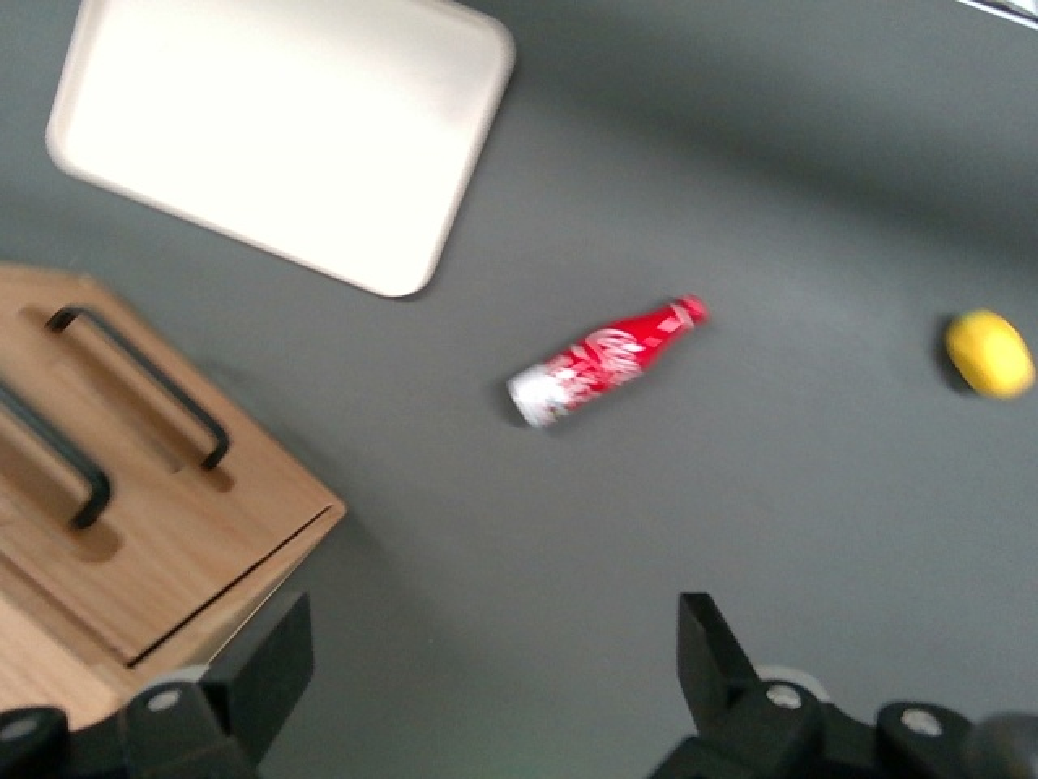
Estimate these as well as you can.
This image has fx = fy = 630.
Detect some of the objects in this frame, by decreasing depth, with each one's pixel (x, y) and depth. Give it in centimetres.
- white tray: [338, 138]; 58.8 cm
- yellow lemon: [983, 346]; 56.9 cm
- red coca-cola bottle: [618, 352]; 56.7 cm
- wooden box: [145, 516]; 40.2 cm

